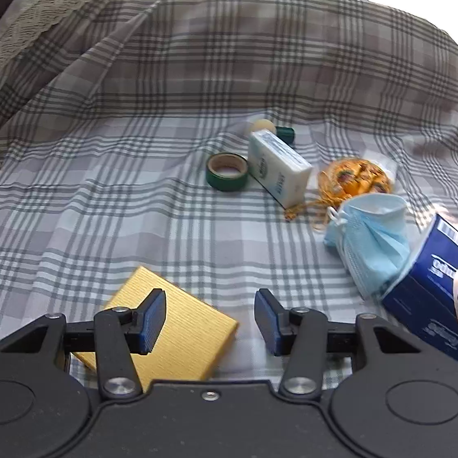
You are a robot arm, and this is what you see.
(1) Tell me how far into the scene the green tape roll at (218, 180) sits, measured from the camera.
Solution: Looks like 31.9 centimetres.
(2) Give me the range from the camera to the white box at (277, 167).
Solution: I'd estimate 29.4 centimetres.
